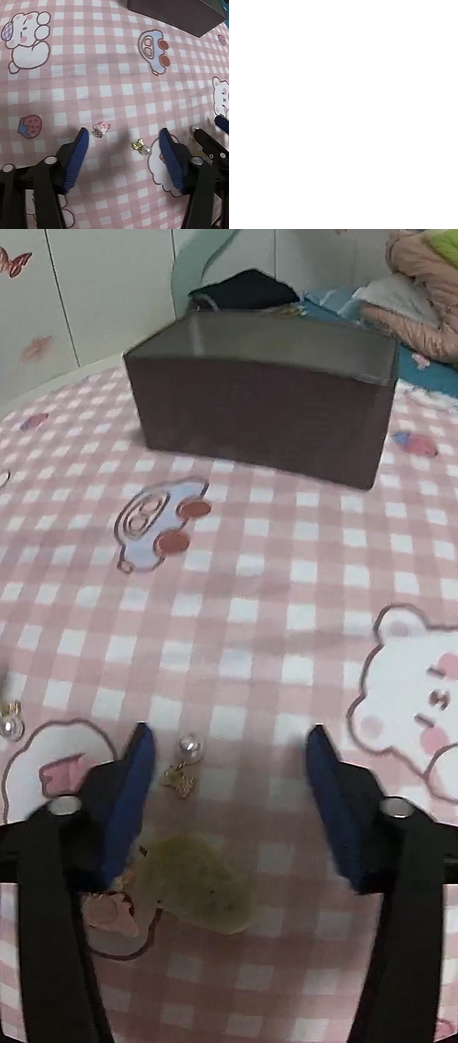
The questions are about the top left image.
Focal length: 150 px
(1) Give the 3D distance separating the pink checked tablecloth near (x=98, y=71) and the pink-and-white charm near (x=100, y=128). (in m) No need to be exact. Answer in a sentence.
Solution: distance from the pink checked tablecloth near (x=98, y=71) to the pink-and-white charm near (x=100, y=128) is roughly 0.06 metres
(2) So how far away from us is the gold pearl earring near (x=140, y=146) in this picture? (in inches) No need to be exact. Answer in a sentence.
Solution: The gold pearl earring near (x=140, y=146) appears at a camera distance of 6 inches.
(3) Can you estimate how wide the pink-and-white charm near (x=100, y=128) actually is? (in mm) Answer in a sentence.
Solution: The breadth of the pink-and-white charm near (x=100, y=128) is about 15 millimetres.
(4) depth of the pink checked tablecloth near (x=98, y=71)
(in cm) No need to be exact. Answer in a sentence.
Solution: From the lens, the pink checked tablecloth near (x=98, y=71) is about 16 centimetres away.
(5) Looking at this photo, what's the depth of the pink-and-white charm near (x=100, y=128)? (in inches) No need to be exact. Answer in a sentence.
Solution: The distance between the lens and the pink-and-white charm near (x=100, y=128) is 6 inches.
